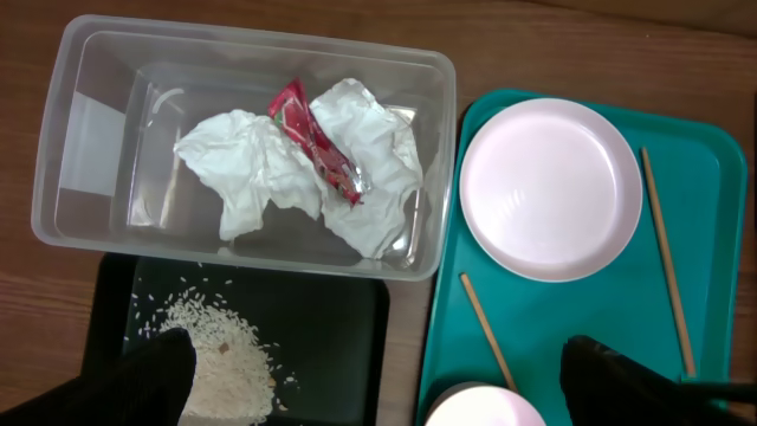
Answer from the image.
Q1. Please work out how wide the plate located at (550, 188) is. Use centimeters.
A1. 19.0 centimeters

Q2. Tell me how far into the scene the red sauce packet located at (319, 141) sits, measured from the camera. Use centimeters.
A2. 36.7 centimeters

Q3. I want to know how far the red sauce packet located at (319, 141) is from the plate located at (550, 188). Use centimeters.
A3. 24.6 centimeters

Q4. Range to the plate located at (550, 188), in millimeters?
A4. 407 millimeters

